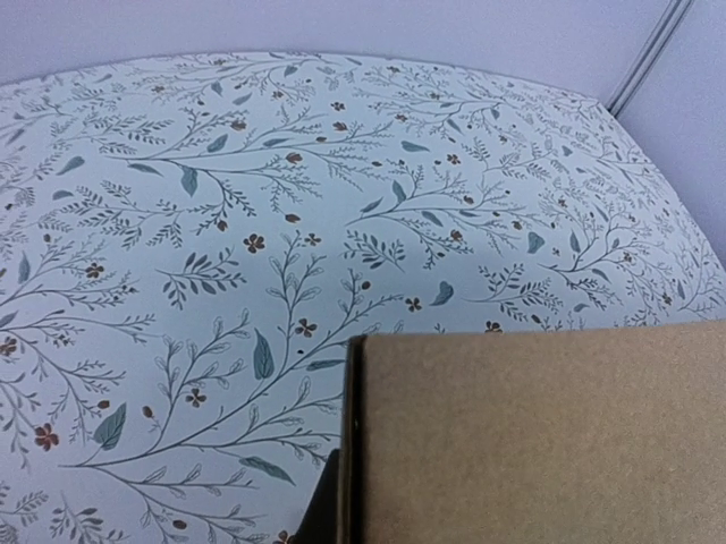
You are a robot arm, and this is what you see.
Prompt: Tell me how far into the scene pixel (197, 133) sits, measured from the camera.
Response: 345 mm

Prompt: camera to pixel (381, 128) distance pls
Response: 404 mm

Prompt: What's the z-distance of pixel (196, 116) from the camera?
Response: 358 mm

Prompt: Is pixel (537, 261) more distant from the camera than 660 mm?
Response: no

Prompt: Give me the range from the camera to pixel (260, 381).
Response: 232 mm

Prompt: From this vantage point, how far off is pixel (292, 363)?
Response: 243 mm

